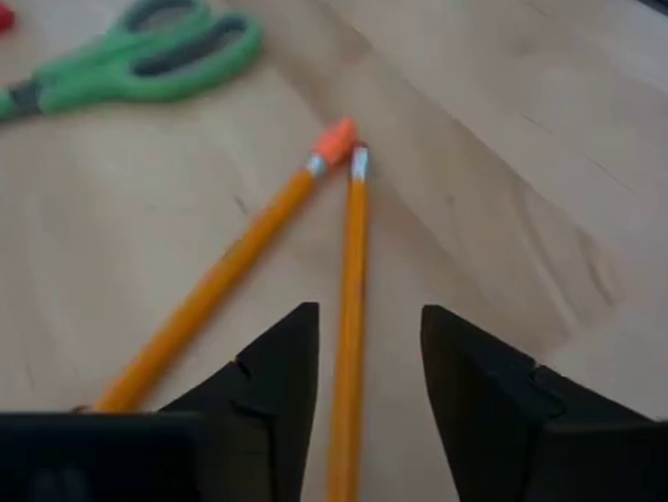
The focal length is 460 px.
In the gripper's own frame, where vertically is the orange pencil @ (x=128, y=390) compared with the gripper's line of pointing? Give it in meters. down 0.023m
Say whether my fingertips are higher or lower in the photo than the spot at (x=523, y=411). higher
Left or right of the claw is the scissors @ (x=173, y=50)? left
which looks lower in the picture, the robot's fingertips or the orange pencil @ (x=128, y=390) the orange pencil @ (x=128, y=390)
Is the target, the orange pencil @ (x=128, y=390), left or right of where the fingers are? left
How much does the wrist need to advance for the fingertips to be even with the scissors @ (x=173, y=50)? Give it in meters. around 0.126m
